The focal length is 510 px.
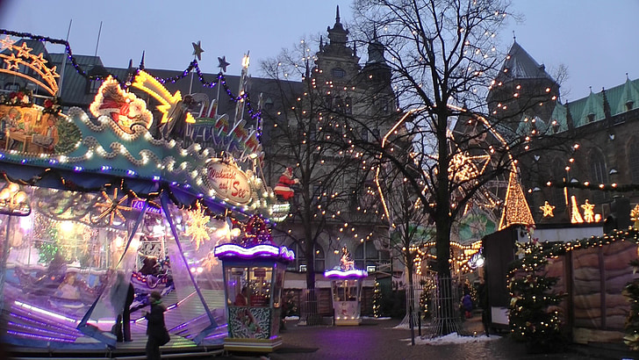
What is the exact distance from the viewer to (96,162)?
11.7 m

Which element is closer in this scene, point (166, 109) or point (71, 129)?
point (71, 129)

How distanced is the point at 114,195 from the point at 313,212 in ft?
49.1

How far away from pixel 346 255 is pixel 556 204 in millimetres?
31563

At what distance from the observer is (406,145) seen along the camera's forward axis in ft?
58.7

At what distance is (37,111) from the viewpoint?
1147cm

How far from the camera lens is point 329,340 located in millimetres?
17406

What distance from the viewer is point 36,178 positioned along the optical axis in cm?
1144

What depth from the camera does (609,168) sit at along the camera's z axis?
161 ft

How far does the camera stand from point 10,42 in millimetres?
11133

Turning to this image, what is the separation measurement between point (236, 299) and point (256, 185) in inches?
169

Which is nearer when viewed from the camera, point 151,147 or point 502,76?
point 151,147

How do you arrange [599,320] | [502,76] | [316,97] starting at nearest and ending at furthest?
[599,320] → [502,76] → [316,97]

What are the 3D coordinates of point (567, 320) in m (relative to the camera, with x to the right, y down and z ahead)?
(6.07, 3.42, 12.58)

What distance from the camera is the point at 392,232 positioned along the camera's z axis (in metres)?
30.2

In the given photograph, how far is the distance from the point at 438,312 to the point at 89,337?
9808mm

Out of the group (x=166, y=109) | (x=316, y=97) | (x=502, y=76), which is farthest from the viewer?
(x=316, y=97)

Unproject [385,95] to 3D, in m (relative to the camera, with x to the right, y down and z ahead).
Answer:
(2.17, -2.78, 16.88)

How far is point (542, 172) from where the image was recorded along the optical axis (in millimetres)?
16828

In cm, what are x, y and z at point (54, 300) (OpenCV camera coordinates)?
(-667, 304, 1297)

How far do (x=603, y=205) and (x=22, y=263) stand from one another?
48.6 m

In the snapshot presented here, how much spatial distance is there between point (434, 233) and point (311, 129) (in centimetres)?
889
